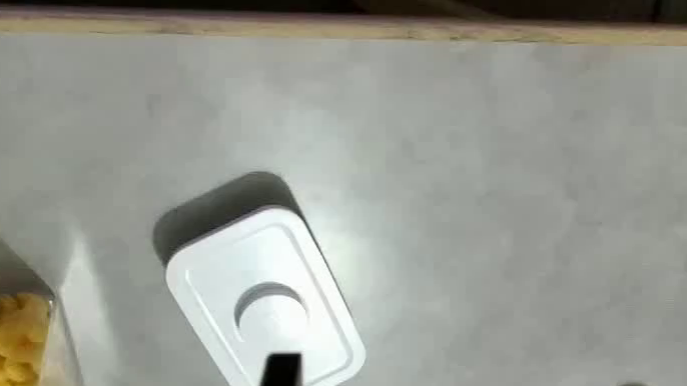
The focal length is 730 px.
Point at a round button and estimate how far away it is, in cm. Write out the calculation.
Position in the image: (269, 312)
Edges: (236, 321), (307, 318)
Span in the image = √((307 − 236)² + (321 − 318)²) = 71 px
True span ≈ 5.1 cm
Depth = focal length × true span / span in the image = 730 × 5.1 / 71 = 52.4 cm
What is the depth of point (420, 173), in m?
0.54
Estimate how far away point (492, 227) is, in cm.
57.9
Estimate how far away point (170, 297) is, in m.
0.55
